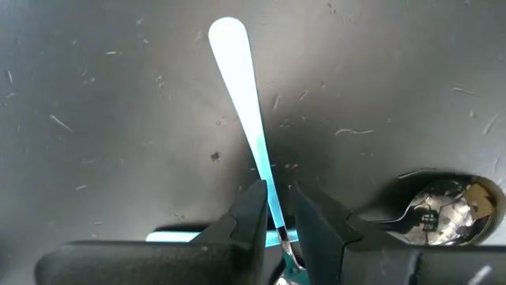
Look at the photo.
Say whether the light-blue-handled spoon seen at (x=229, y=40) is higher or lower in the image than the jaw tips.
higher
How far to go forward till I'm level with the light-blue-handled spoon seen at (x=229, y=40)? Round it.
approx. 4 centimetres
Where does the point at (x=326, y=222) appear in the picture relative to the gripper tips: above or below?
below
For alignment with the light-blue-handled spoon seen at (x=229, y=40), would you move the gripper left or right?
left
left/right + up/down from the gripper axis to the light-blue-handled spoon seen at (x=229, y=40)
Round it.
left by 2 centimetres, up by 6 centimetres
